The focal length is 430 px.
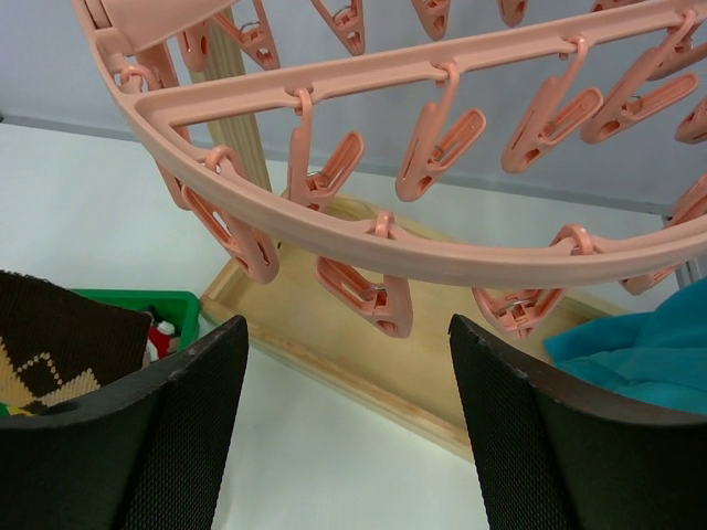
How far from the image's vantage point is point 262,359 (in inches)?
20.84

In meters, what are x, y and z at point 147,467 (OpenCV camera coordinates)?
(-0.037, 0.037, 0.078)

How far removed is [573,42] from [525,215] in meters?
0.491

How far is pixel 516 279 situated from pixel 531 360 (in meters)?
0.027

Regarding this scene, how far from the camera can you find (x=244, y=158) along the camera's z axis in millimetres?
420

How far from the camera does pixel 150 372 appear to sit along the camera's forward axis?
9.7 cm

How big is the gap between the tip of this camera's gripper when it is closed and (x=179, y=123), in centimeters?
9.1

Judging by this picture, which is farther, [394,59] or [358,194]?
[358,194]

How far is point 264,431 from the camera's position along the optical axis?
48.7cm

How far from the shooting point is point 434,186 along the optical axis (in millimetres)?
676

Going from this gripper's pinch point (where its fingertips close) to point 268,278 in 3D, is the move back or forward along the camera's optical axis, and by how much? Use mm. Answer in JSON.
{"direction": "forward", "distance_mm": 50}

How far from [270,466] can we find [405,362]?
19.3 cm

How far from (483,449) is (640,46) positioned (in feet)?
1.837

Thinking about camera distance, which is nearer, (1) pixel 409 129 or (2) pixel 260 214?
(2) pixel 260 214

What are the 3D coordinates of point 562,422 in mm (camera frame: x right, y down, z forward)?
(35, 26, 71)

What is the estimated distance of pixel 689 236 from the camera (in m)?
0.124

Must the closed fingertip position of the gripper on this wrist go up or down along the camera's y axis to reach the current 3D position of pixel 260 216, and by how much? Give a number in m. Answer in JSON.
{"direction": "up", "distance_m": 0.035}

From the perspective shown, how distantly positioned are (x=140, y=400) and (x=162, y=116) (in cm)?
10.6

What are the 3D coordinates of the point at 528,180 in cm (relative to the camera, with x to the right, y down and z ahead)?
(28.0, -13.5, 68.2)

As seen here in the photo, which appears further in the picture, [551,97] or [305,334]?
[305,334]

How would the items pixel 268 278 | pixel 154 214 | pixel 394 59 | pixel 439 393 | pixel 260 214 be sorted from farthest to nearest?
pixel 154 214, pixel 439 393, pixel 268 278, pixel 394 59, pixel 260 214

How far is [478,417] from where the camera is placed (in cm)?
11.8

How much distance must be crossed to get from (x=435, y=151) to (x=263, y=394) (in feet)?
1.277

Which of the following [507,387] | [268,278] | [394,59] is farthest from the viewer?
[268,278]

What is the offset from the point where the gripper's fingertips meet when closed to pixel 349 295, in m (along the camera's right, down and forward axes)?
(0.001, -0.009, 0.020)

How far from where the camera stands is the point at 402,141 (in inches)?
26.31

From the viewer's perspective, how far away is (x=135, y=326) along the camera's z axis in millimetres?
180
